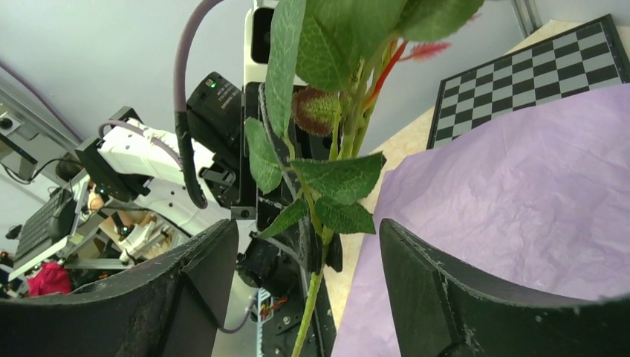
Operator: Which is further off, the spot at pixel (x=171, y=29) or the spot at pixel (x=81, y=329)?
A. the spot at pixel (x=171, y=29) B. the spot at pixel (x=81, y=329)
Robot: A
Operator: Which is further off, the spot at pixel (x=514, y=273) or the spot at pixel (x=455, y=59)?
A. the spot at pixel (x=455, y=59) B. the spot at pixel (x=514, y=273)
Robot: A
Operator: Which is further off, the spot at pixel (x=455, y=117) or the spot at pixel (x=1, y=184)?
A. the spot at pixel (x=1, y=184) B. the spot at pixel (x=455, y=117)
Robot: A
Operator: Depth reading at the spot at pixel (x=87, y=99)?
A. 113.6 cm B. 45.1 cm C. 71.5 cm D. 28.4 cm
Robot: C
